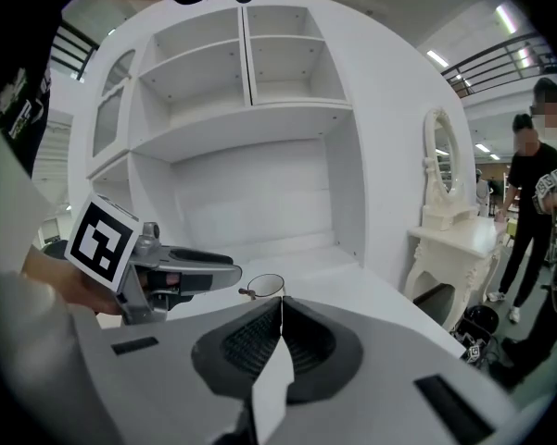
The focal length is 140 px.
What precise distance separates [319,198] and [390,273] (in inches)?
26.39

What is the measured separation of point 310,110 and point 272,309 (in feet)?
1.49

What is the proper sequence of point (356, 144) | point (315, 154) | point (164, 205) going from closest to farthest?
point (356, 144) → point (164, 205) → point (315, 154)

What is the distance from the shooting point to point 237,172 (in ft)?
1.83

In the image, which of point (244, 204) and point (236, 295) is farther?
point (244, 204)

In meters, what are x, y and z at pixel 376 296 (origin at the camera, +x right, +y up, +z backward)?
(0.246, -0.186, -0.280)

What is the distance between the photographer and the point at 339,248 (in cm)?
56.3

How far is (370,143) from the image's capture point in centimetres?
53.1

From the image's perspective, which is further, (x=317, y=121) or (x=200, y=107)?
(x=200, y=107)

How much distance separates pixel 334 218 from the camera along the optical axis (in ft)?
1.93

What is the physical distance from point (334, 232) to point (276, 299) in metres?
0.57

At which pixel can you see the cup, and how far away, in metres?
(264,285), 0.297 metres

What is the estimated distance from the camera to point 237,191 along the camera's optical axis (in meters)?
0.57

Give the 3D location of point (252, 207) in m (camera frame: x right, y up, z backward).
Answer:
(-0.111, 0.063, -0.591)

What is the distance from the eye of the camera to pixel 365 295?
0.29 meters

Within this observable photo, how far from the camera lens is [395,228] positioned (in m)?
0.63

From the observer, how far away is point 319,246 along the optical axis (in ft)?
2.01

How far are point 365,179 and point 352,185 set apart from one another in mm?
61
